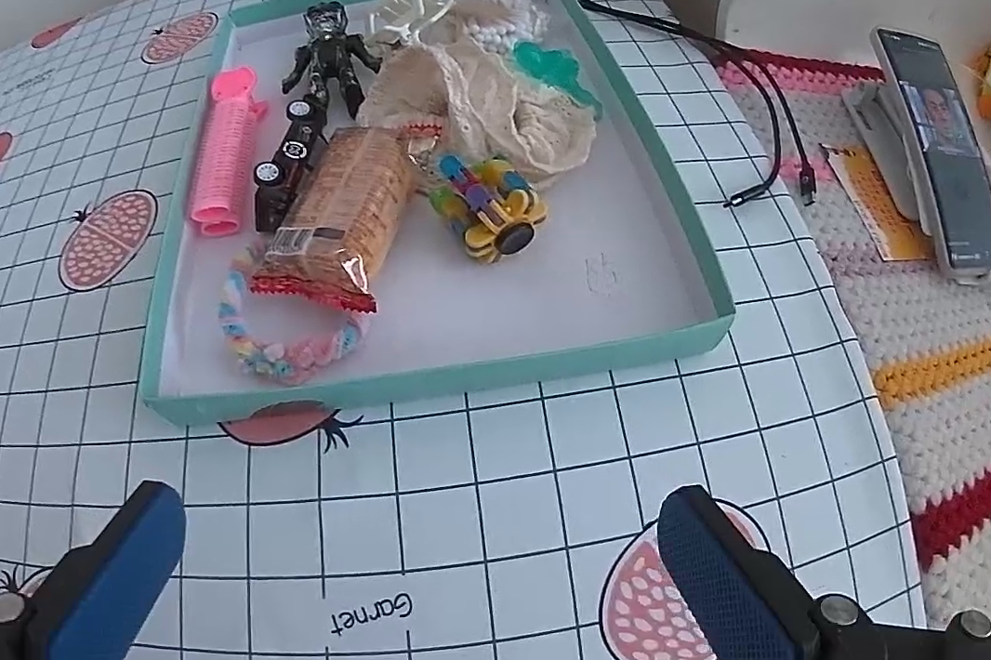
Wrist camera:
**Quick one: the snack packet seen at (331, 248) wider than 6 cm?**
no

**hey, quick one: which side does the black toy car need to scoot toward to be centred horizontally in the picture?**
right

